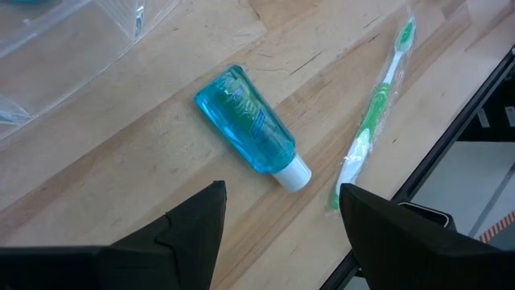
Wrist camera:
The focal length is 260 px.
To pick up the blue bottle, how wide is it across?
Approximately 3.3 cm.

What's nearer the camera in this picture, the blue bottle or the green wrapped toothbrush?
The blue bottle.

